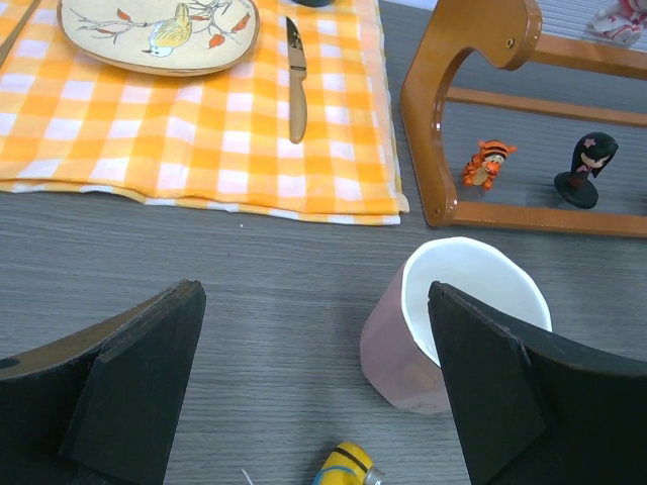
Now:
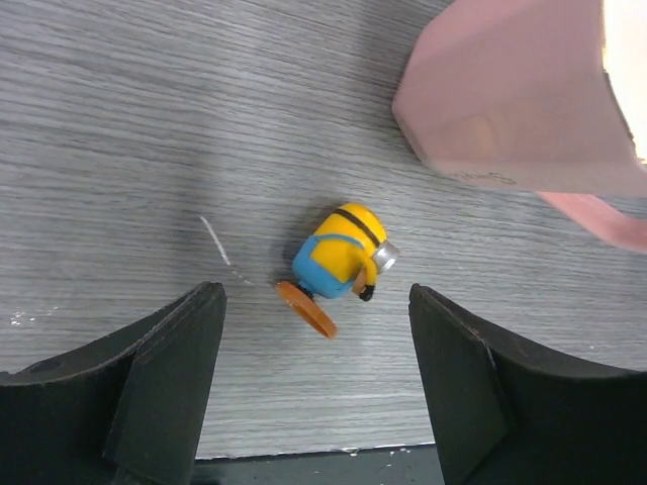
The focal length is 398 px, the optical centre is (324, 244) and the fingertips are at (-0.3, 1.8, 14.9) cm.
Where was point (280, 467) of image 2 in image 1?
out of view
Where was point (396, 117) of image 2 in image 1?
[366, 376]
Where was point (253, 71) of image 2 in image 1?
[270, 365]
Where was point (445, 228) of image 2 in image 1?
[426, 453]
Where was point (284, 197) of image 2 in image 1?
[298, 446]
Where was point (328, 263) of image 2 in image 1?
out of view
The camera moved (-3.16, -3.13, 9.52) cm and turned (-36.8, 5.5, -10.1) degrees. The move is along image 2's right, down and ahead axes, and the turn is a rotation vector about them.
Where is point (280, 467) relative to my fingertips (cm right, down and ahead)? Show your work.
Same point in image 1: out of view, so can't triangulate
Depth ≈ 19.0 cm
Right of the camera = (x - centre x) · depth / focal length = (280 - 324) · 19.0 / 398 = -2.1 cm
Down from the camera = (y - centre y) · depth / focal length = (467 - 244) · 19.0 / 398 = 10.6 cm
Offset = (right, down, depth) - fingertips = (-2.1, 10.6, 19.0) - (-0.3, 1.8, 14.9) = (-1.8, 8.8, 4.1) cm
If I closed now, would that point be between the fingertips? no
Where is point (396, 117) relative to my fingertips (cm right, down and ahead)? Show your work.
Same point in image 1: (366, 376)
Lens distortion: small
Corrected for the turn = (366, 376) rotated by (36.8, -5.5, 10.1) degrees = (326, 114)
Disparity in x = 326 - 396 = -70 px
Pixels from centre = 326 - 324 = 2 px
Depth = (focal length · move right - pixels from centre · move ahead) / disparity = (398 · (-3.16) - 2 · 9.52) / (-70) = (-1257.68 - 19.04) / (-70) = -1276.72 / (-70) = 18.2 cm
Right of the camera = (x - centre x) · depth / focal length = (396 - 324) · 18.2 / 398 = 3.3 cm
Down from the camera = (y - centre y) · depth / focal length = (117 - 244) · 18.2 / 398 = -5.8 cm
Offset = (right, down, depth) - fingertips = (3.3, -5.8, 18.2) - (-0.3, 1.8, 14.9) = (3.6, -7.6, 3.3) cm
If I closed now, would that point be between the fingertips? no
